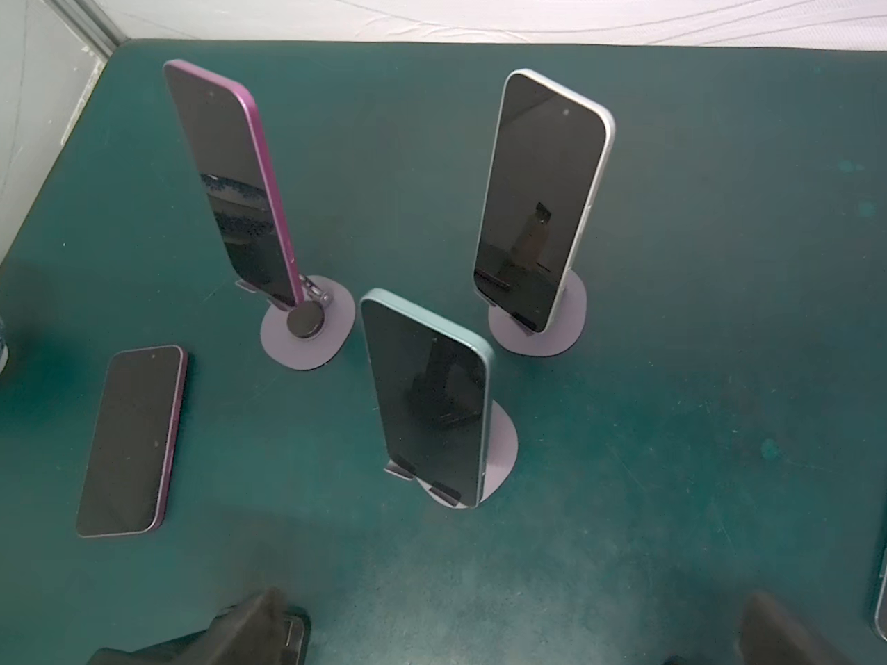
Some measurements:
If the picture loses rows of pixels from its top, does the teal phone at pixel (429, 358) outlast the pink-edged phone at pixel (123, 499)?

no

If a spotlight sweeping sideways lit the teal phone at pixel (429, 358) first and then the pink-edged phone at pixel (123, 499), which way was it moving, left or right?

left

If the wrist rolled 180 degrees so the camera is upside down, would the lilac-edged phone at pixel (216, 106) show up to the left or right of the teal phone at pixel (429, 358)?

right

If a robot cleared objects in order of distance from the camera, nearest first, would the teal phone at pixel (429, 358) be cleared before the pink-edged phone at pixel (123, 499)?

yes

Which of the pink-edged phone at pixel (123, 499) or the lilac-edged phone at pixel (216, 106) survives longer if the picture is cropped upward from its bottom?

the lilac-edged phone

